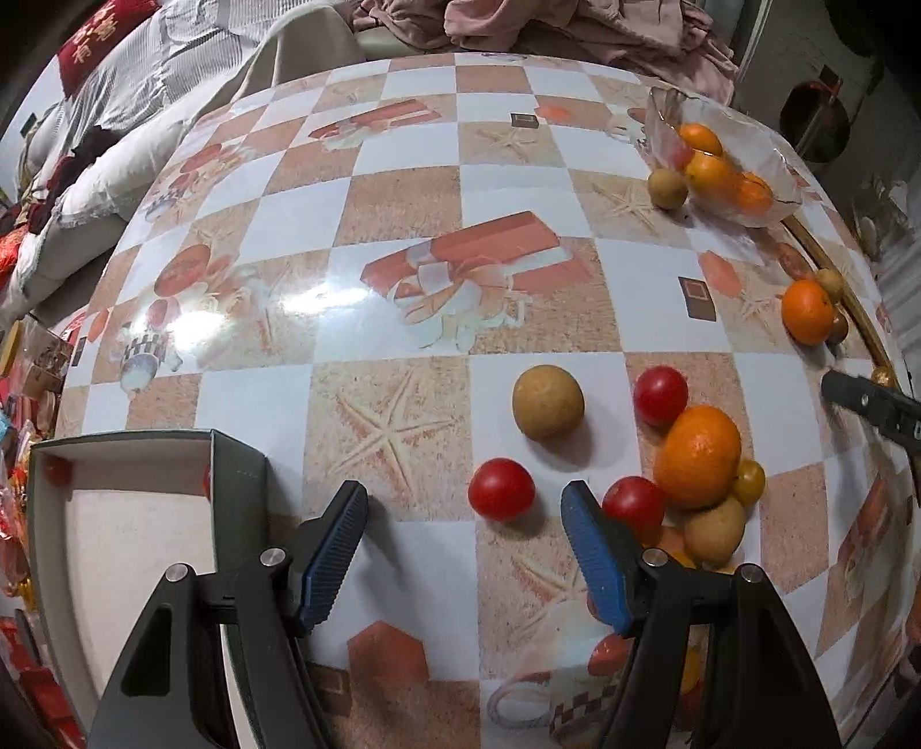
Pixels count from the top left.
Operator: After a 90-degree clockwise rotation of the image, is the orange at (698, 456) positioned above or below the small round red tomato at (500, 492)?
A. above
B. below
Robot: B. below
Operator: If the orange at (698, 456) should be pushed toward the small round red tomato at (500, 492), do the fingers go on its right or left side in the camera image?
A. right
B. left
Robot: A. right
